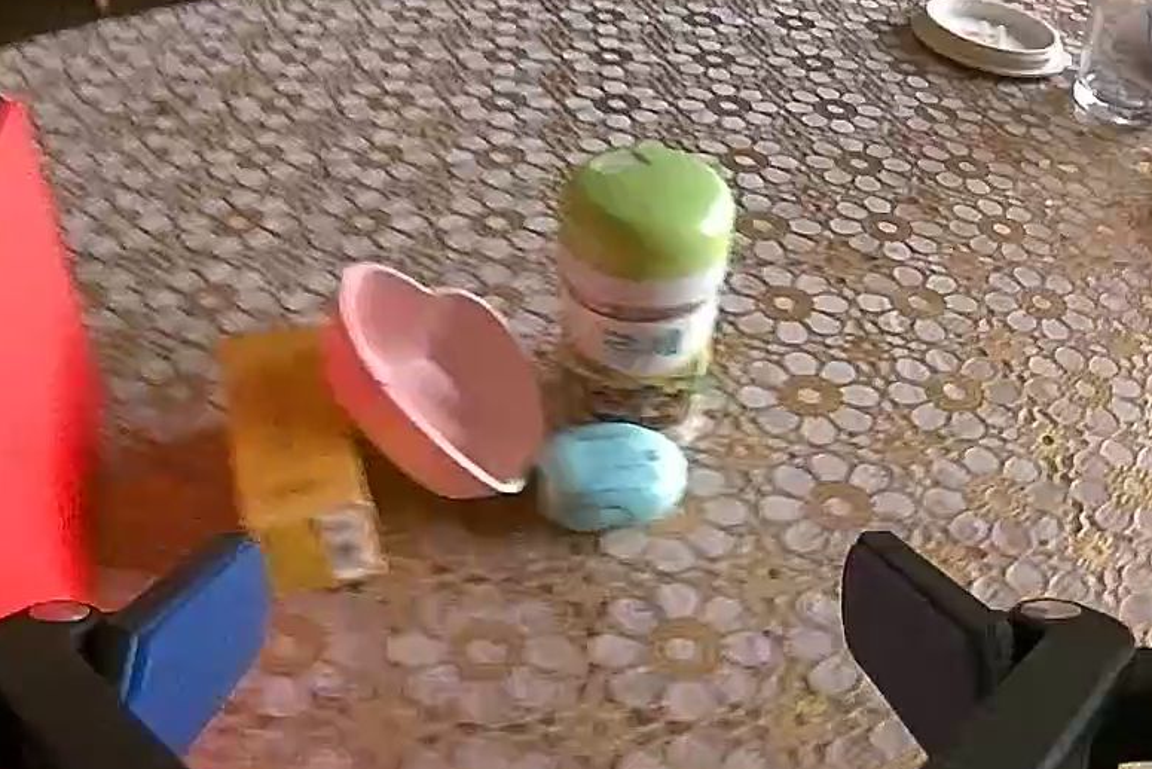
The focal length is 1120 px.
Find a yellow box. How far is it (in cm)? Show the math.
Location: (301, 484)
Endpoints: (232, 473), (354, 442)
Size in pixels = sqrt((354 - 232)^2 + (473 - 442)^2) = 126 px
Actual size: about 3.2 cm
Depth = focal length * actual size / size in pixels = 1120 * 3.2 / 126 = 28.4 cm
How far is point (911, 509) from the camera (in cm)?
30.1
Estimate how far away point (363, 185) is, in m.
0.425
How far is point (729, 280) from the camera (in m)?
0.384
